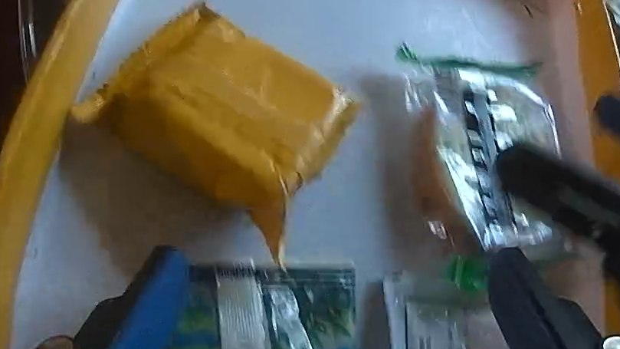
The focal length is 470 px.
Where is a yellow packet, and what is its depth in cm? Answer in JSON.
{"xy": [205, 100], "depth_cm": 13.0}
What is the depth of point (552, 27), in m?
0.256
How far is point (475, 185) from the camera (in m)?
0.170
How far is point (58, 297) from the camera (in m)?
0.113
